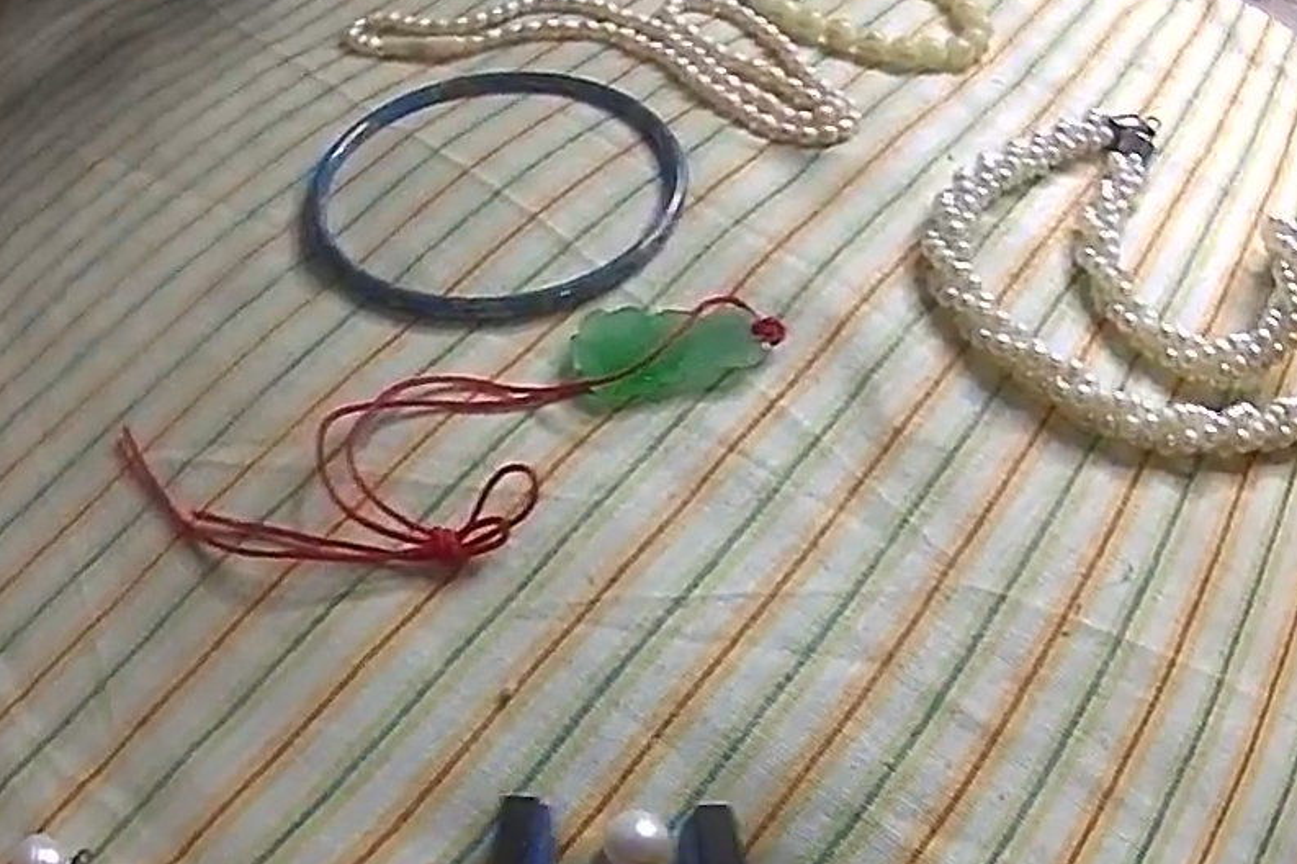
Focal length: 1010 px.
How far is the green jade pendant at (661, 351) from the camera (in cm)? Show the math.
Real span ≈ 3.4 cm
Edge pixels: (556, 368), (760, 336)
Span in pixels = √((760 − 556)² + (368 − 336)²) = 206 px
Distance from the camera = focal length × real span ÷ span in pixels = 1010 × 3.4 ÷ 206 = 16.7 cm
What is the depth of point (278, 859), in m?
0.124
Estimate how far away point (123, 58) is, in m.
0.206
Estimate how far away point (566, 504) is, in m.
0.148
